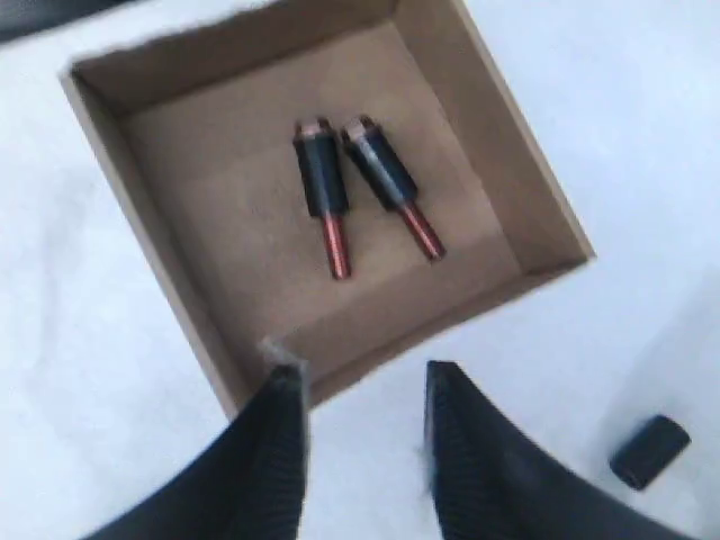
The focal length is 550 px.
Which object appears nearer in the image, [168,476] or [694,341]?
[168,476]

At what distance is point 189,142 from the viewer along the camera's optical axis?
0.815 feet

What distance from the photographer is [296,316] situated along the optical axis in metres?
0.245

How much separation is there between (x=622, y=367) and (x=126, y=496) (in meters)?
0.229

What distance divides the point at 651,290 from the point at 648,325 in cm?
1.7

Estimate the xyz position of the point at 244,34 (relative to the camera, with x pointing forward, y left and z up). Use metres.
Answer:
(0.229, 0.048, 0.087)

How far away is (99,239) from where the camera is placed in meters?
0.237

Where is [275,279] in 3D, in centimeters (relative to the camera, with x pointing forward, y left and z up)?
(24.6, 3.8, -1.5)

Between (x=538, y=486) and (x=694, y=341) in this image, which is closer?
(x=538, y=486)

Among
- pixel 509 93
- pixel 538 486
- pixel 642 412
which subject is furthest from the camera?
pixel 642 412

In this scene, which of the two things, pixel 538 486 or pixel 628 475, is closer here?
pixel 538 486

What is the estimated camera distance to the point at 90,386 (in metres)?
0.229

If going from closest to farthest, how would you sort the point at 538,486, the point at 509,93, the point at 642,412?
the point at 538,486, the point at 509,93, the point at 642,412

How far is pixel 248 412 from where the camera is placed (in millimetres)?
92

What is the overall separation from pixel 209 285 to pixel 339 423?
83 mm

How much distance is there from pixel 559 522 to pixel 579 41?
28.1 cm

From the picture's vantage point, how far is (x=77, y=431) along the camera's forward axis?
226mm

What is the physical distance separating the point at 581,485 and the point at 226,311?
190 millimetres

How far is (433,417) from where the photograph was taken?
0.343ft

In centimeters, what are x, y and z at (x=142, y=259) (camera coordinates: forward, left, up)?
(23.9, 9.4, -0.6)

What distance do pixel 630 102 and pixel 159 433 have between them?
10.86 inches

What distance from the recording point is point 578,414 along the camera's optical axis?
0.263 m

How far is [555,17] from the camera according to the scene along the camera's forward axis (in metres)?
0.289
